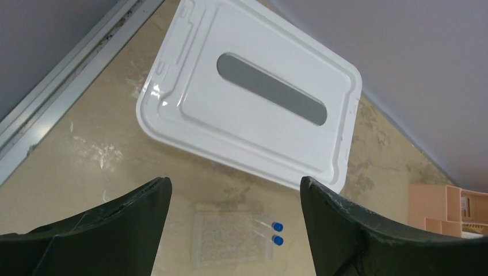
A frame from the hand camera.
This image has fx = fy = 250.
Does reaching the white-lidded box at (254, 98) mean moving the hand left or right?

For the white-lidded box at (254, 98), it's right.

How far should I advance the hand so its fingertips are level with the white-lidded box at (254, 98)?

About 15.5 cm along the axis.

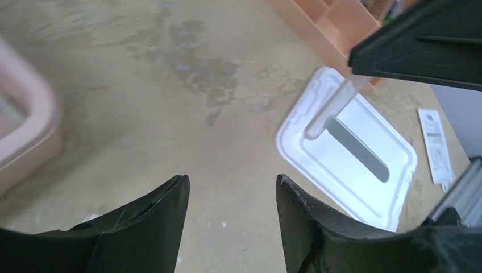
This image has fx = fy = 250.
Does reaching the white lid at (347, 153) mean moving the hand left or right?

For the white lid at (347, 153), it's right.

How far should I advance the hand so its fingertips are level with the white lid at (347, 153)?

About 19.4 cm along the axis.

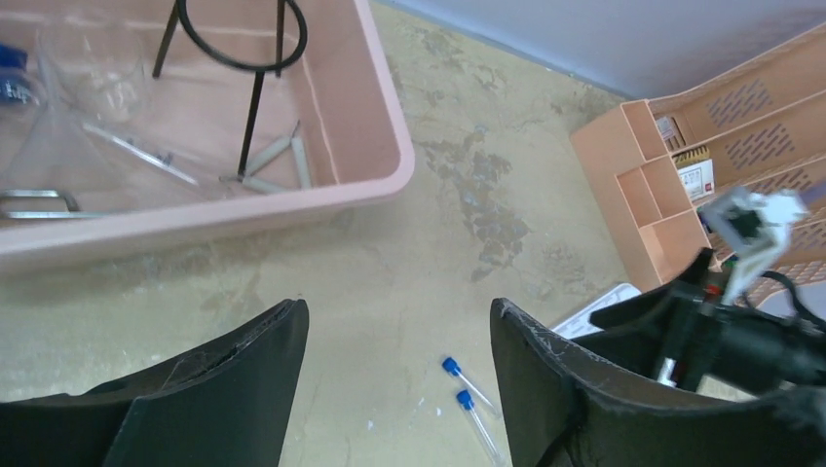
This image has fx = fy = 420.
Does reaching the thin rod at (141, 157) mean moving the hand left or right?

For the thin rod at (141, 157), it's left.

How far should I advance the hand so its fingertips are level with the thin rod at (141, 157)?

About 19.2 cm along the axis.

